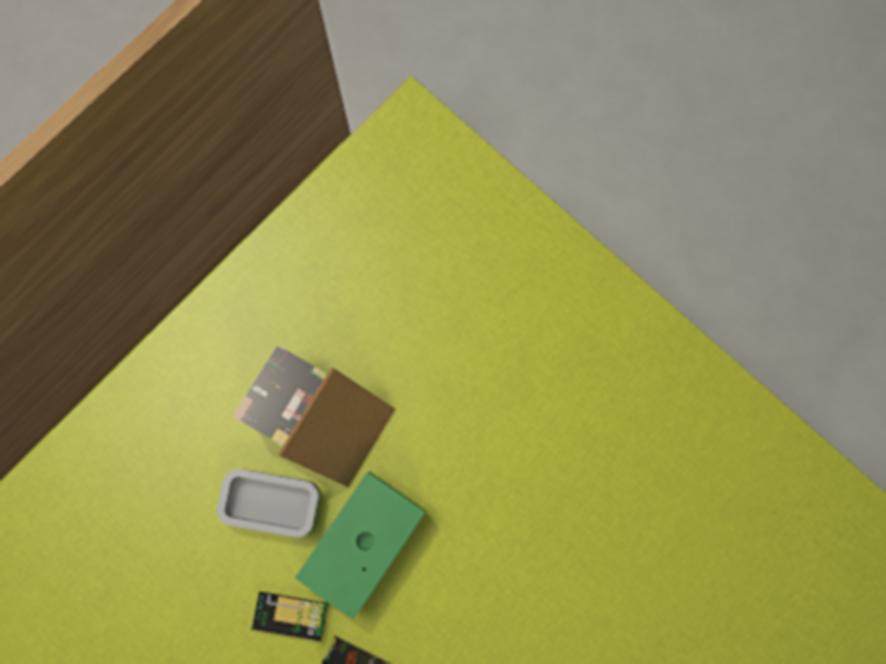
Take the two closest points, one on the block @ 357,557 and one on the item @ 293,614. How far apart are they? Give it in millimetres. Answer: 9 millimeters
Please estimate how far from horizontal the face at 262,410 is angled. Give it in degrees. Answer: 0°
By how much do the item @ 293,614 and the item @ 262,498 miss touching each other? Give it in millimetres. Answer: 65 millimeters
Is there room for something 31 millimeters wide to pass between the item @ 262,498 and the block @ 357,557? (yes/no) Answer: no
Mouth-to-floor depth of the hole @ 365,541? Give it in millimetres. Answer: 13 millimeters
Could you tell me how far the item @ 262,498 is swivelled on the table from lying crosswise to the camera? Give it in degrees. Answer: 10°
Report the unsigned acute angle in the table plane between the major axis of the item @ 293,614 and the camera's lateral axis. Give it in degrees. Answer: 10°
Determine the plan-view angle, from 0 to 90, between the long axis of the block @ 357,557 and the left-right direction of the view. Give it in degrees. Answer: 56°
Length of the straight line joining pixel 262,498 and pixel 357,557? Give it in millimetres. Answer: 128 millimeters
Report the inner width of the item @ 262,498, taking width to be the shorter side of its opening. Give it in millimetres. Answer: 44 millimeters
